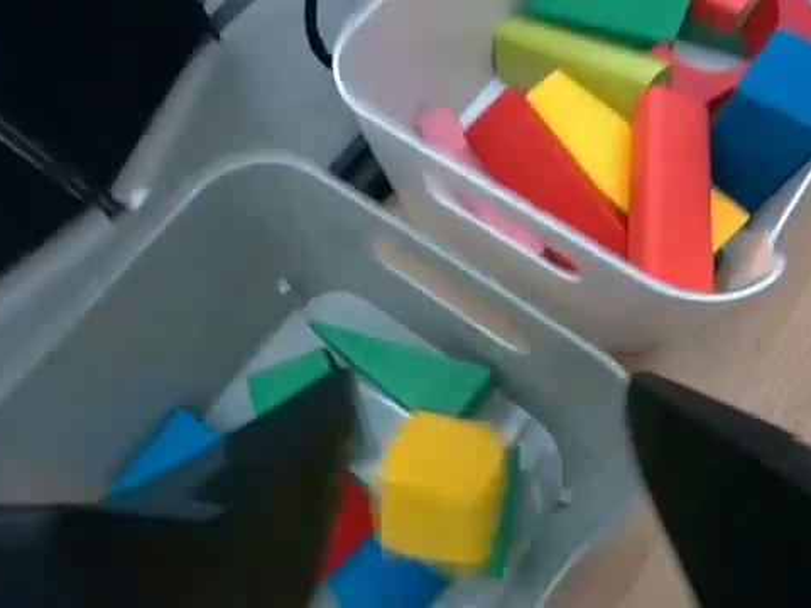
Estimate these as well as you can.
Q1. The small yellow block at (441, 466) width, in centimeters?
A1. I'd estimate 3.0 centimeters.

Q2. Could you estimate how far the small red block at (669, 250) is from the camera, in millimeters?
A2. Approximately 159 millimeters.

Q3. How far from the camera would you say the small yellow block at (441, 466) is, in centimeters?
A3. It's about 13.5 centimeters away.

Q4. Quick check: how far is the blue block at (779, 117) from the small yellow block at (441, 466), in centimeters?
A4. Looks like 14.5 centimeters.

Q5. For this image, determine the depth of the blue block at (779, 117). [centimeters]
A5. That's 16.5 centimeters.

